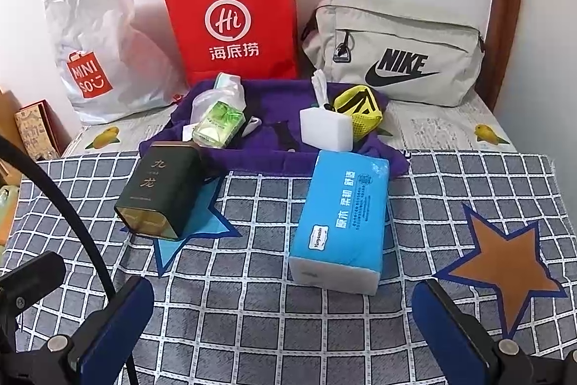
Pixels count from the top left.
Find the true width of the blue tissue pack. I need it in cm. 8.5cm, roughly.
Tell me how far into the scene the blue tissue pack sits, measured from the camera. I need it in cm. Looks like 27.4cm.
